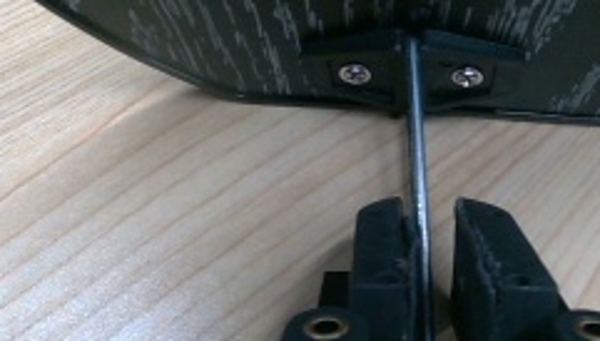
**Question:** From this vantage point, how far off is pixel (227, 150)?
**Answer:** about 13.4 cm

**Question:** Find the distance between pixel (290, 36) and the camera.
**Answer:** about 9.7 cm

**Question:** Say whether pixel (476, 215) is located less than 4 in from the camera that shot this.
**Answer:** yes

